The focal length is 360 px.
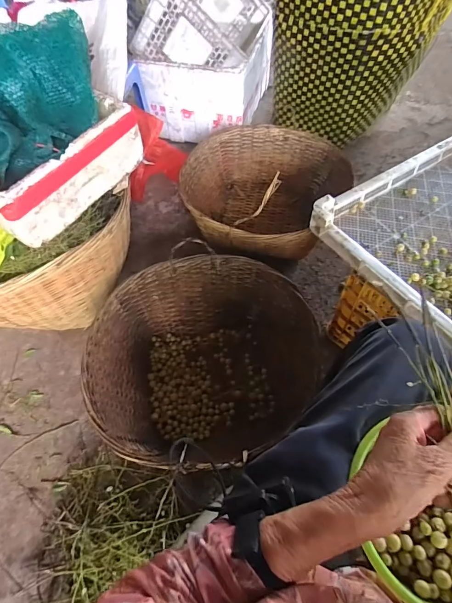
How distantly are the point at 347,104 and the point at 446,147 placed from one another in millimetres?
566

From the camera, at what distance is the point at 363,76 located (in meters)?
1.314

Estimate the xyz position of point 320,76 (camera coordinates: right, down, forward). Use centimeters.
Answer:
(35.8, -85.4, 135.6)

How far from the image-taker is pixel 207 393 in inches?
36.58

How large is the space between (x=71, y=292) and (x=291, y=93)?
1208mm

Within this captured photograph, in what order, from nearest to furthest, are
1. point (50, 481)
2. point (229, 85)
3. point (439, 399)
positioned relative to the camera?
point (439, 399), point (50, 481), point (229, 85)

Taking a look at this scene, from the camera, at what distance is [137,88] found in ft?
4.301

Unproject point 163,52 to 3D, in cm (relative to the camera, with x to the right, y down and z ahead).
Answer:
(-24.3, -97.1, 139.2)

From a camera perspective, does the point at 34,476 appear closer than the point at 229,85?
Yes

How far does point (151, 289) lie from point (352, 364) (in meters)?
0.591

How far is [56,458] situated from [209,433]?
38.2cm

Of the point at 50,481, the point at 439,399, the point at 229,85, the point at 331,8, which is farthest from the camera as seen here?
the point at 229,85

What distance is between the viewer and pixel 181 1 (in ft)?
4.081

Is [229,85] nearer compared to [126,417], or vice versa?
[126,417]

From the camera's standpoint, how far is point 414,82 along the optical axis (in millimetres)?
2329

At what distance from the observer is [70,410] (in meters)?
0.960

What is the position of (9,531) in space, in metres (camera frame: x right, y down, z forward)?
(-0.482, 0.513, 0.795)

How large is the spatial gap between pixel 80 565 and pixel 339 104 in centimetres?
164.4

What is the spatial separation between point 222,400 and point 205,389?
5.4 cm

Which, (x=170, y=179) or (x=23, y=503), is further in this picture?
(x=170, y=179)

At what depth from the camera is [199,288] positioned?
3.287 ft

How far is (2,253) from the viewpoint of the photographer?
2.416 ft

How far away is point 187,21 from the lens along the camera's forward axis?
1295 mm
